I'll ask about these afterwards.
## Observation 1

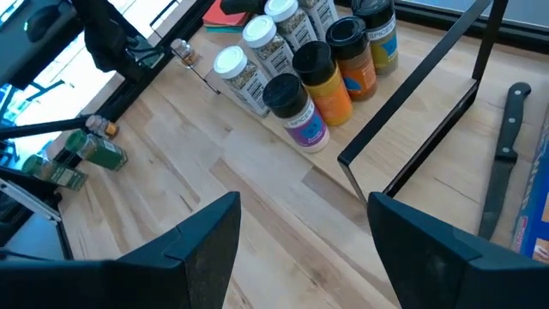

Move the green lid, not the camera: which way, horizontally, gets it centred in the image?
Right.
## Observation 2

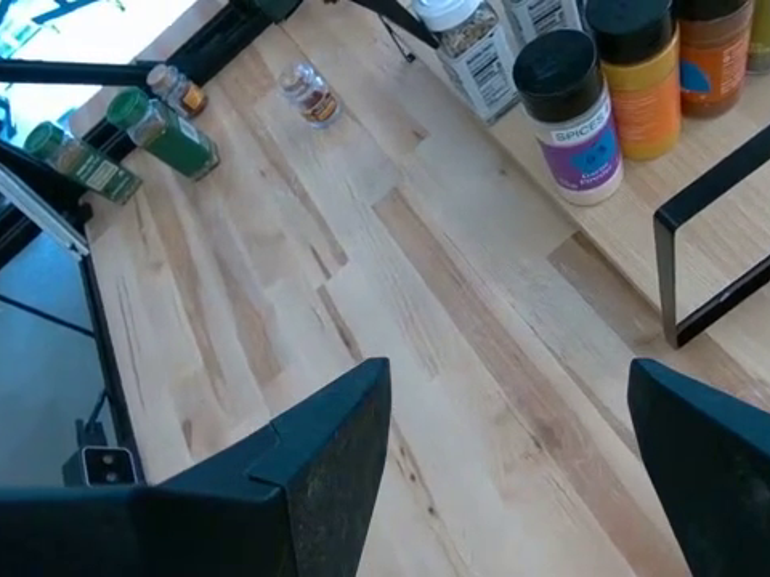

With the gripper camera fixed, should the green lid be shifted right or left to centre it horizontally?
Right.
